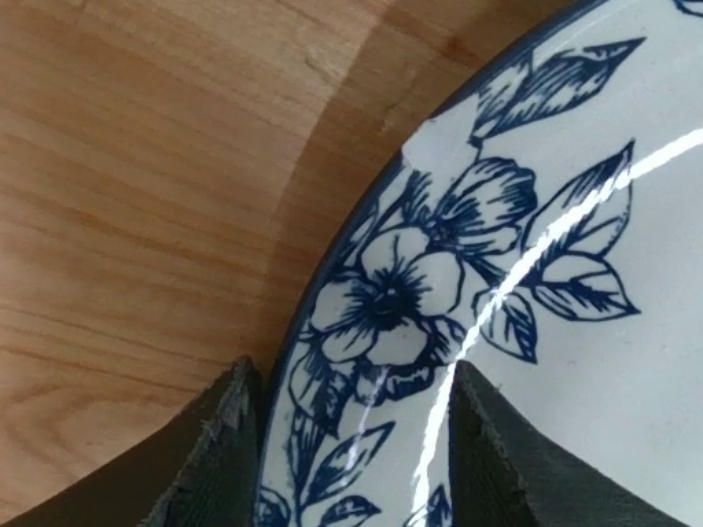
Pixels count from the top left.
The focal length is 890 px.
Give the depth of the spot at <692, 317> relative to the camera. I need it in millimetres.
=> 149 millimetres
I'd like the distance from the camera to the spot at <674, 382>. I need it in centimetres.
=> 15.3 centimetres
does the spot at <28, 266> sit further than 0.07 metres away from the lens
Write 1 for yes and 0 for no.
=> 1
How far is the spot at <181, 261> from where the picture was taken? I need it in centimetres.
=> 14.3 centimetres
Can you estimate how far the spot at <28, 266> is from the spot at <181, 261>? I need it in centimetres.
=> 2.3 centimetres
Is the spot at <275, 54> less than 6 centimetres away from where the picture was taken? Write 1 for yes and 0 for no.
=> 0
